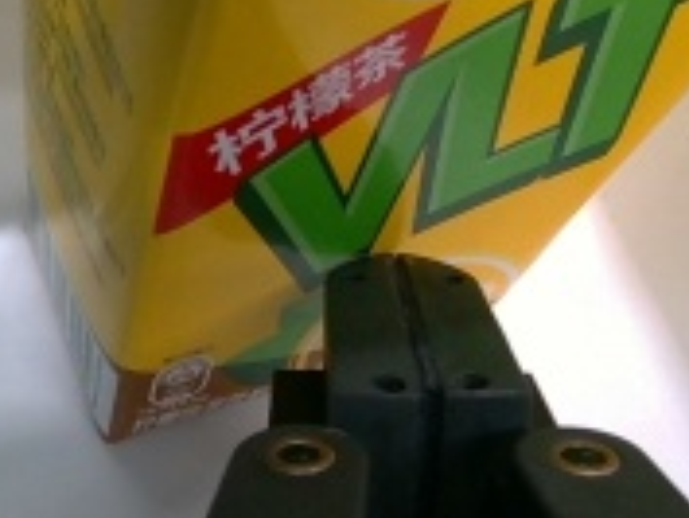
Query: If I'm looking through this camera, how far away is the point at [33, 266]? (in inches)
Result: 5.1in.
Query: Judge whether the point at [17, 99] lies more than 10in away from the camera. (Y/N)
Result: N.
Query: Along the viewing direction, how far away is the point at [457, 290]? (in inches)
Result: 3.4in.
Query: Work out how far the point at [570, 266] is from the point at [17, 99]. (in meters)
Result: 0.103m.
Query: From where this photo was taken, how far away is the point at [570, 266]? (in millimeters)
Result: 162mm.
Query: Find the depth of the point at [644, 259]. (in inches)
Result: 6.3in.
